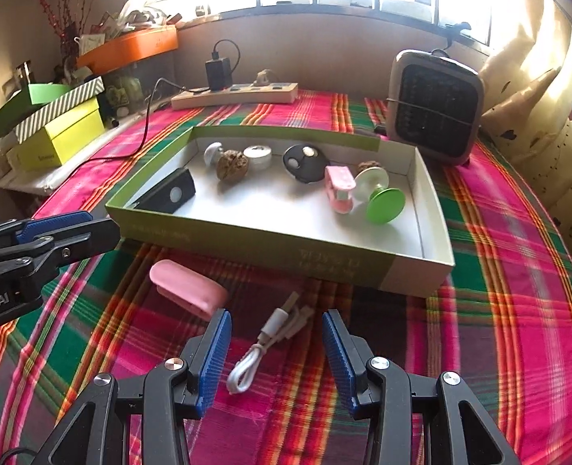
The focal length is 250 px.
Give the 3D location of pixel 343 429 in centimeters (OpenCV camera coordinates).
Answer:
(2.9, 9.5, 9.1)

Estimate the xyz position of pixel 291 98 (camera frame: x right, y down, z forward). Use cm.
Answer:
(1.3, -24.4, 40.8)

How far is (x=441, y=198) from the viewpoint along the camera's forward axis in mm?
217

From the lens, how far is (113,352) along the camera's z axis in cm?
11.5

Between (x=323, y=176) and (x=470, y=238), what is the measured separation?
14.6 centimetres

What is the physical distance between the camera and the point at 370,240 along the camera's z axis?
0.175 meters

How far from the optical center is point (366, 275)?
0.450 ft

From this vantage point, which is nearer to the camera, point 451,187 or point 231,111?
point 451,187

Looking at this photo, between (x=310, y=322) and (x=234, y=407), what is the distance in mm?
63

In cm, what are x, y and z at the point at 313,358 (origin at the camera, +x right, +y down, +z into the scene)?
(1.5, 6.6, 12.0)

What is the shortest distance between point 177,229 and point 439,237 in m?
0.169

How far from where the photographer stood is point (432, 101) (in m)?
0.221

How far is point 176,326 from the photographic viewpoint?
0.132 m

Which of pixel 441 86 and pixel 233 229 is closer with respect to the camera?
pixel 233 229

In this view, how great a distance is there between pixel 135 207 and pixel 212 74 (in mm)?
386

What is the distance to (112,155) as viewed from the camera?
0.310 metres

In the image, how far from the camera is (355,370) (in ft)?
0.231

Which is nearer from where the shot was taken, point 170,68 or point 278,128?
point 278,128

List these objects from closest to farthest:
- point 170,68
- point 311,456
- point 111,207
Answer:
point 311,456, point 111,207, point 170,68

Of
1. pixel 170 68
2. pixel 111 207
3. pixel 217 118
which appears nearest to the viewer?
pixel 111 207

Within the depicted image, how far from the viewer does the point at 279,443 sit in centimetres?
8.7

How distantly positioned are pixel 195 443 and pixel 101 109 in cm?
74.3

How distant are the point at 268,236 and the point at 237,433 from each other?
105 millimetres
